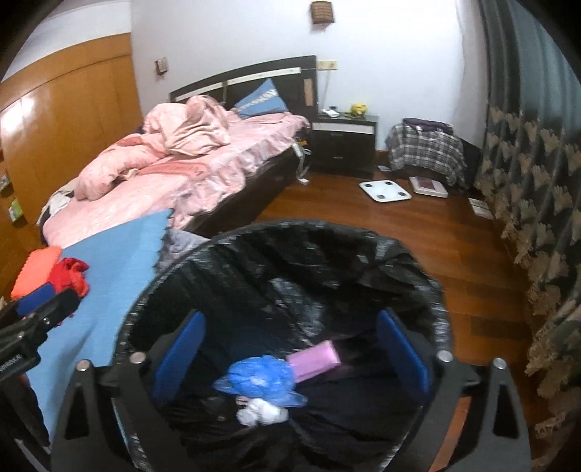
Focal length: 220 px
Query: Distance of the point at [262, 311] from the lens?
Result: 32 centimeters.
Query: Is the separation between the point at [380, 221] and the camera under 60 centimeters? (Y/N)
Result: N.
Query: At what distance from the camera does the point at [410, 126] appear?
Result: 128 centimeters.
Query: How far do you reckon the point at [442, 252] is from the point at [380, 221]?
Result: 40 centimeters.
Query: What's the distance from my viewpoint to the point at [208, 223]?
Result: 91 centimeters.
Query: Estimate how far from the lens the point at [442, 252] is.
Result: 95 centimeters.
Query: Is it more than 10 centimeters from the camera to the point at [306, 372]? (Y/N)
Result: Y.
